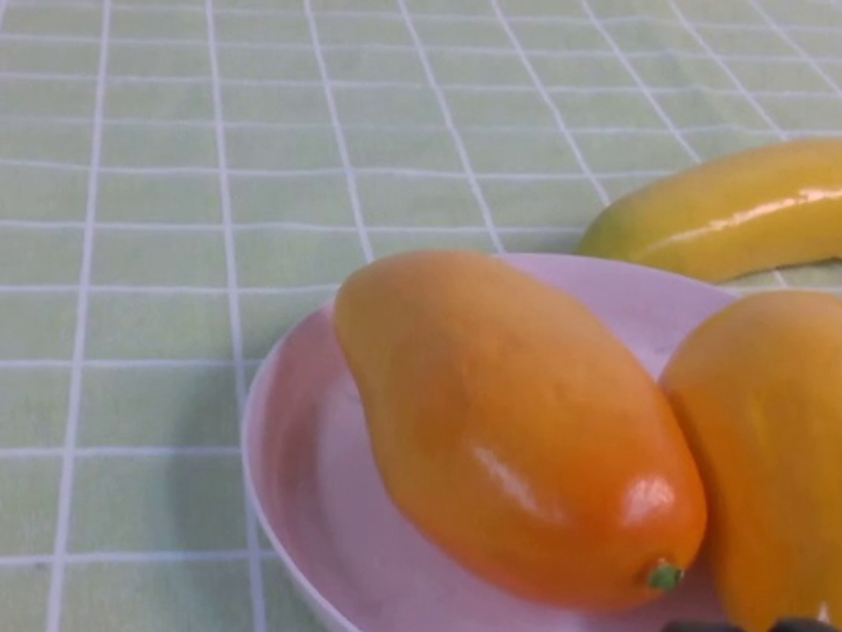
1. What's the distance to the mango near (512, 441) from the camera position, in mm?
about 239mm
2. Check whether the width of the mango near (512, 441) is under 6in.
yep
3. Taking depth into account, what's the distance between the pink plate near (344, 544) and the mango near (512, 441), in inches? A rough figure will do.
about 3in
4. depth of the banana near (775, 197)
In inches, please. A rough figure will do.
about 15in
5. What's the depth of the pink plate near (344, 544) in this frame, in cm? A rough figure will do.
about 29cm
